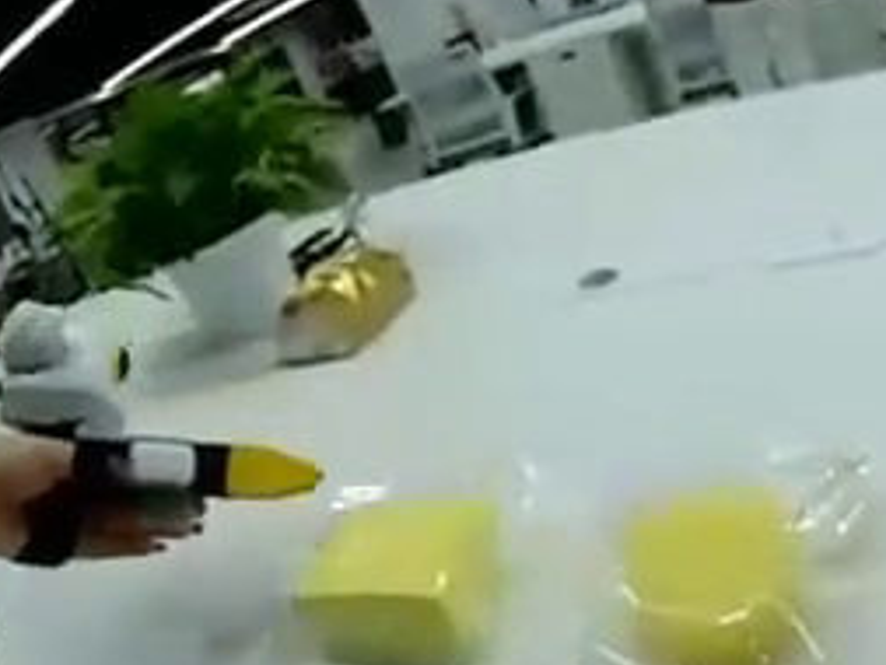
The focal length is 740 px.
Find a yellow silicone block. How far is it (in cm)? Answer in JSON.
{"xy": [397, 593], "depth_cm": 32.3}
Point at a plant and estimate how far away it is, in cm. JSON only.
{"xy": [197, 166], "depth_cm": 78.8}
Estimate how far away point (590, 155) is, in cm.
100.4
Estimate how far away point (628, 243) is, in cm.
66.5
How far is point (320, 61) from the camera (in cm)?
498.4
